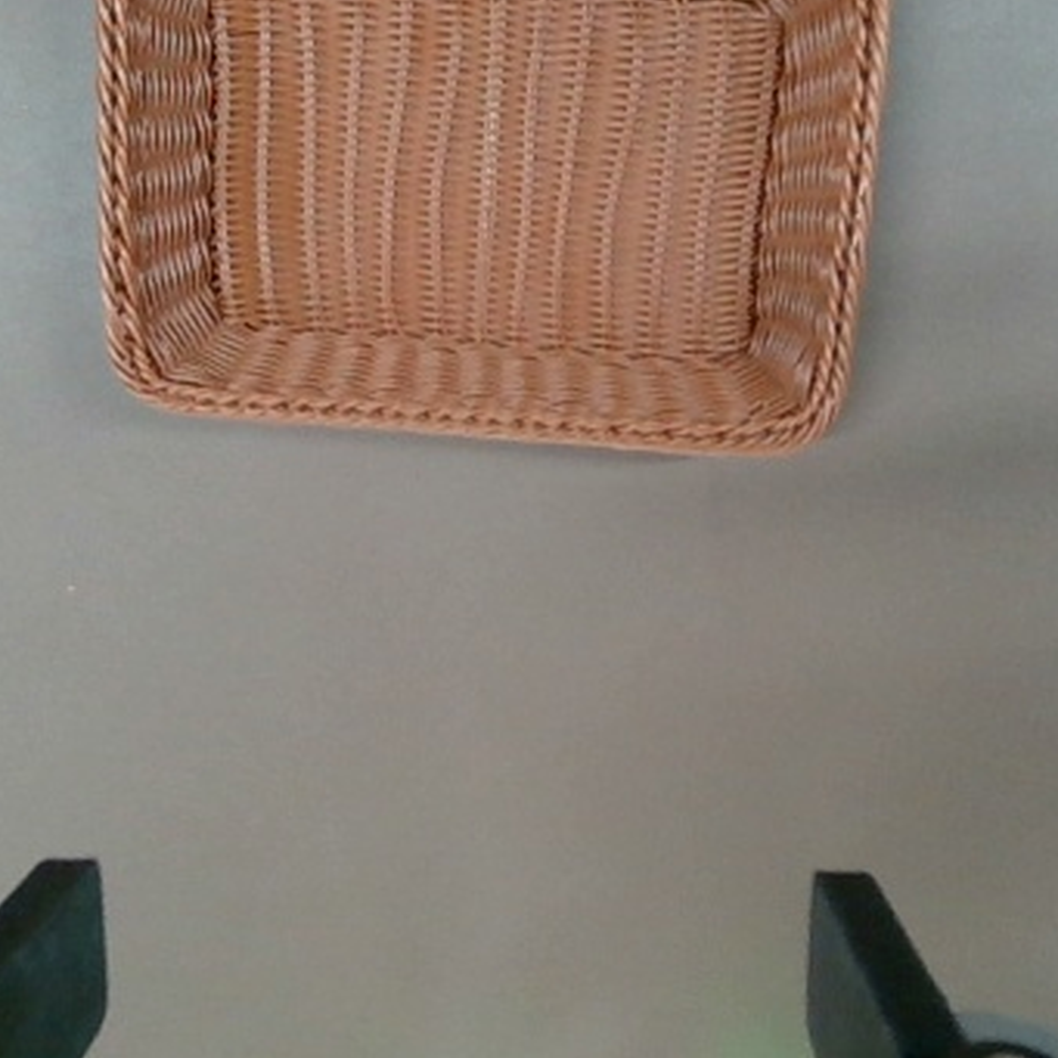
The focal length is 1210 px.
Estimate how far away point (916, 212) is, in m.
0.601
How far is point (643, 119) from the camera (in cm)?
58.6
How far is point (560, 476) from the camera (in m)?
0.633
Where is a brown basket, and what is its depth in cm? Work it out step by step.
Location: (485, 150)
Edge pixels: (103, 120), (870, 182)
Apparent size = √((870 − 103)² + (182 − 120)²) = 770 px
True size ≈ 34.3 cm
Distance from the camera = focal length × true size / apparent size = 1210 × 34.3 / 770 = 53.9 cm
